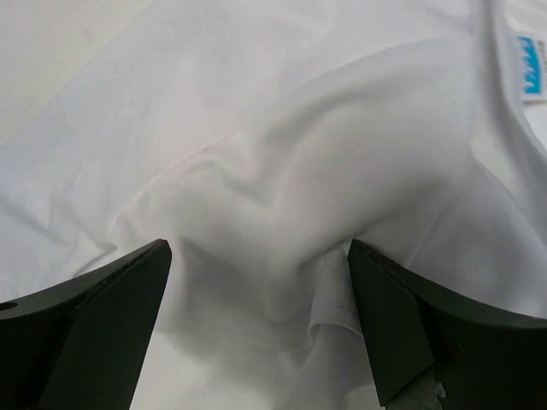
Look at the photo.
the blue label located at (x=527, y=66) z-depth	11.8 centimetres
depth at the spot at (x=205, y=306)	18.6 centimetres
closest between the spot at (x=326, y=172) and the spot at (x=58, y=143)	the spot at (x=326, y=172)
